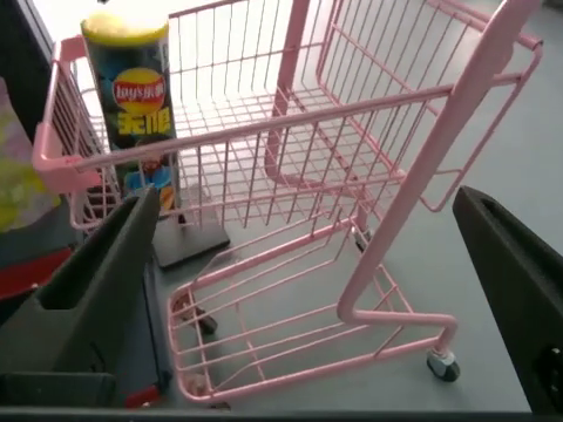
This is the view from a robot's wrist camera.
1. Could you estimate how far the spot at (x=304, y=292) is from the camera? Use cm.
110.3 cm
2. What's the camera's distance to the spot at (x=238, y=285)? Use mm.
1100 mm
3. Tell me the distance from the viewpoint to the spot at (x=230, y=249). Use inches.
47.7 in
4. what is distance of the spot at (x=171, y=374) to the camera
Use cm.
85.1 cm
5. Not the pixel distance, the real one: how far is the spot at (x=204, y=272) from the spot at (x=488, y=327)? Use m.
0.805 m
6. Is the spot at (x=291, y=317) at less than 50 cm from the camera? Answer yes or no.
no
